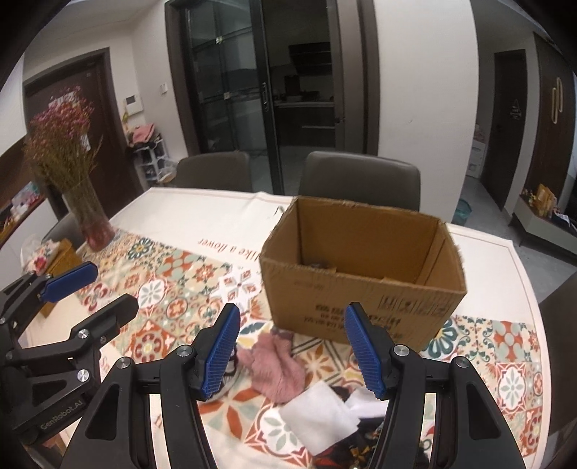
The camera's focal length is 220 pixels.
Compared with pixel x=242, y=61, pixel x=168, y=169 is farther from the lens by 1.8 ft.
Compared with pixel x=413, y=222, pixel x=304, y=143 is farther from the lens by 9.5 ft.
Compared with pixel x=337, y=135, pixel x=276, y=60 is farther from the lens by 3.6 ft.
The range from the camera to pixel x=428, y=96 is 2.7 ft.
